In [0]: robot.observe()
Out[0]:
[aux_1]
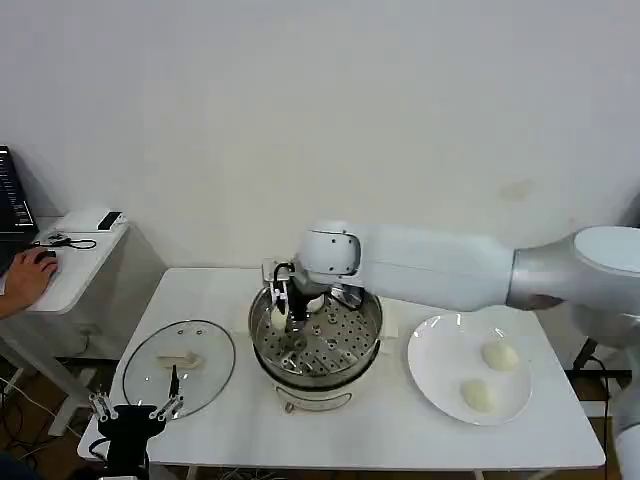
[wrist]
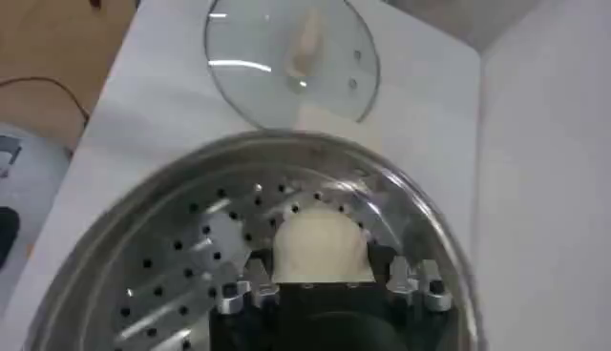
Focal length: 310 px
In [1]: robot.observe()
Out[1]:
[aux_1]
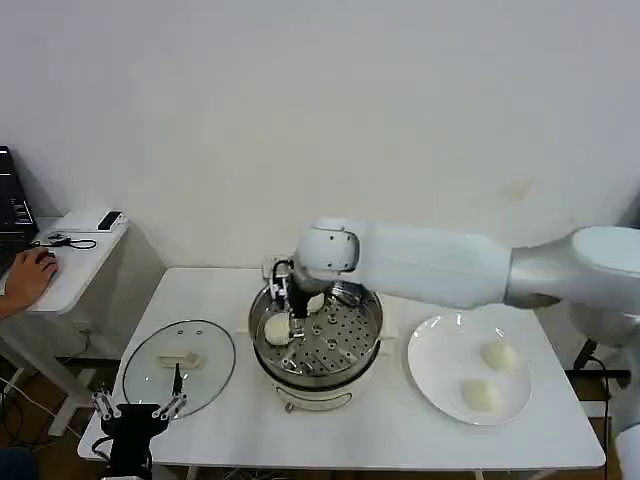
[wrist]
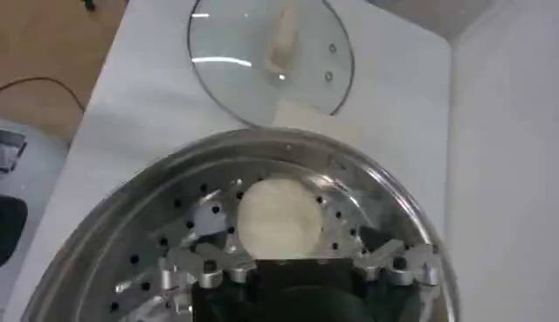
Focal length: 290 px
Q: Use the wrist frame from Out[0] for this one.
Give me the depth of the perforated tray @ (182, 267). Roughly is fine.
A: 25 centimetres
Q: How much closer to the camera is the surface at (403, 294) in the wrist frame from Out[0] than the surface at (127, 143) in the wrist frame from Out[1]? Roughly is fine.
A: 26 centimetres
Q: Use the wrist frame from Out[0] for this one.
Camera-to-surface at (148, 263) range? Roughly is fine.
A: 24 centimetres
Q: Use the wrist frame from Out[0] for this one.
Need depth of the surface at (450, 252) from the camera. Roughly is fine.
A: 25 centimetres
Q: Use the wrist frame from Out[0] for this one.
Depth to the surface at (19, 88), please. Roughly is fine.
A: 100 centimetres
